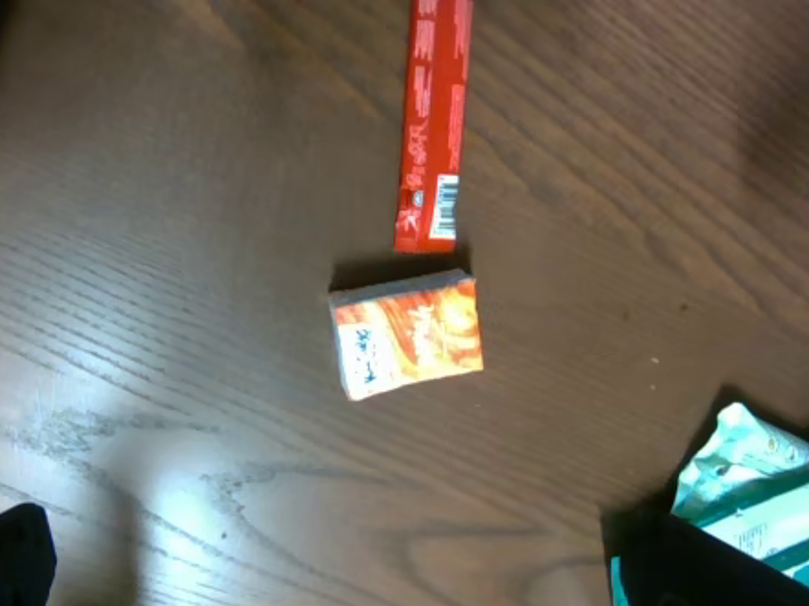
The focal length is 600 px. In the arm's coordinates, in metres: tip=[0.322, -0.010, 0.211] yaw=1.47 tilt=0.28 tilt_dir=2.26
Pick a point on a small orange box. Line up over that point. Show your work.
Small orange box: at (407, 321)
Spot straight below the gripper: (244, 287)
Offset right in the picture ~ 0.077 m
Offset up in the picture ~ -0.013 m
Picture right, in the arm's axes = (cos(yaw), sin(yaw)) = (cos(1.47), sin(1.47)) = (0.101, 0.995)
Picture up, in the arm's axes = (-sin(yaw), cos(yaw)) = (-0.995, 0.101)
Move = offset right * picture right + offset up * picture up = 0.077 * (0.101, 0.995) + (-0.013) * (-0.995, 0.101) = (0.021, 0.075) m
New position = tip + move = (0.322, -0.010) + (0.021, 0.075) = (0.343, 0.065) m
Distance to move = sqrt(0.021**2 + 0.075**2) = 0.078 m
Lined up before moving (within 0.02 m)? 0.078 >= 0.02, so no
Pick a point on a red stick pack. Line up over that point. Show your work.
Red stick pack: at (440, 48)
Spot straight below the gripper: (244, 287)
Offset right in the picture ~ 0.095 m
Offset up in the picture ~ 0.115 m
Picture right, in the arm's axes = (cos(yaw), sin(yaw)) = (cos(1.47), sin(1.47)) = (0.101, 0.995)
Picture up, in the arm's axes = (-sin(yaw), cos(yaw)) = (-0.995, 0.101)
Move = offset right * picture right + offset up * picture up = 0.095 * (0.101, 0.995) + 0.115 * (-0.995, 0.101) = (-0.105, 0.106) m
New position = tip + move = (0.322, -0.010) + (-0.105, 0.106) = (0.217, 0.096) m
Distance to move = sqrt((-0.105)**2 + 0.106**2) = 0.149 m
Lined up before moving (within 0.02 m)? 0.149 >= 0.02, so no
